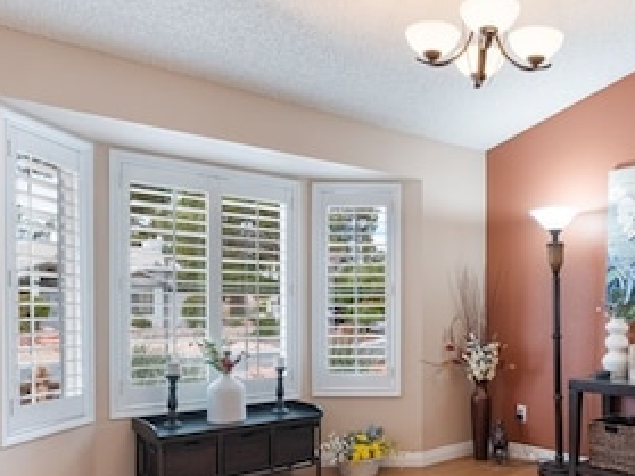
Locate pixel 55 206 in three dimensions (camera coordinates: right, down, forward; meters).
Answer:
(-1.45, -0.15, 3.87)

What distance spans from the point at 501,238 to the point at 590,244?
88 centimetres

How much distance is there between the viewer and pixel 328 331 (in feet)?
15.7

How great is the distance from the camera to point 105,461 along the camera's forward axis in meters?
3.96

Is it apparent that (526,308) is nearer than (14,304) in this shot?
No

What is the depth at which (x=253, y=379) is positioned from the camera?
4575 millimetres

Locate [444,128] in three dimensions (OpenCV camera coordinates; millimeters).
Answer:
(1028, -835, 4769)

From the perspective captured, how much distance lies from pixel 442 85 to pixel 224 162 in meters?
1.61

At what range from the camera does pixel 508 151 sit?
16.5 ft

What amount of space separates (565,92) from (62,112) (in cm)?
323

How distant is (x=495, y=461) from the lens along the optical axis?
456 centimetres

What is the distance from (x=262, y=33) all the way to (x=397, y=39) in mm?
755

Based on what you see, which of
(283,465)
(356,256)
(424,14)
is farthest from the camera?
(356,256)

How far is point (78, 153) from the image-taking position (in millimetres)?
4077

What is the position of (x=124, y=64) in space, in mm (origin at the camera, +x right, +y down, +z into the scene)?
(-1032, -936, 3819)

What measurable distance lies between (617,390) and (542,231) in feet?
5.14

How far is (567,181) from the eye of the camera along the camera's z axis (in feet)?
14.8

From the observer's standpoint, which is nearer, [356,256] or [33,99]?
[33,99]

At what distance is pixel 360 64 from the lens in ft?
12.9

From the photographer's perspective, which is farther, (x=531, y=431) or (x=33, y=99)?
(x=531, y=431)

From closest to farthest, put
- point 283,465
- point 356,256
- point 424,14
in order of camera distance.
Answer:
point 424,14
point 283,465
point 356,256

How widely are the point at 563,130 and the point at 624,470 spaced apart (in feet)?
8.45

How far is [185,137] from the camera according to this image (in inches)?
158
